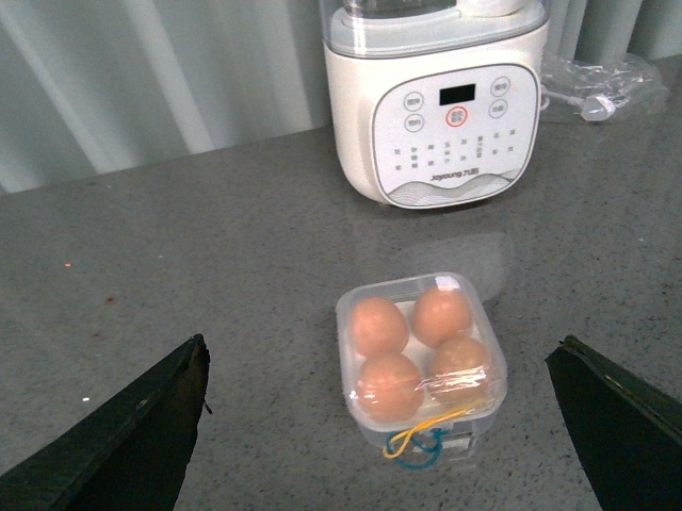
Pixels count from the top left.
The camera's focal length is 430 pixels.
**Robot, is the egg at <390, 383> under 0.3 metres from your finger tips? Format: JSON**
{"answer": true}

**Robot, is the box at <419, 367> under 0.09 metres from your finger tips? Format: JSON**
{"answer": false}

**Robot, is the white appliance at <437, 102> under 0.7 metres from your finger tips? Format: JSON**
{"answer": true}

